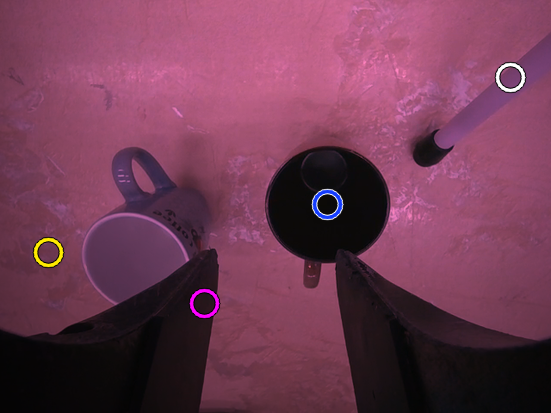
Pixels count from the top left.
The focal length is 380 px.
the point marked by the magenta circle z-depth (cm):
12.0
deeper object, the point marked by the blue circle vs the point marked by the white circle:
point marked by the blue circle
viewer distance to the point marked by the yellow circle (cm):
33.3
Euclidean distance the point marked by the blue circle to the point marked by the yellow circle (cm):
25.2
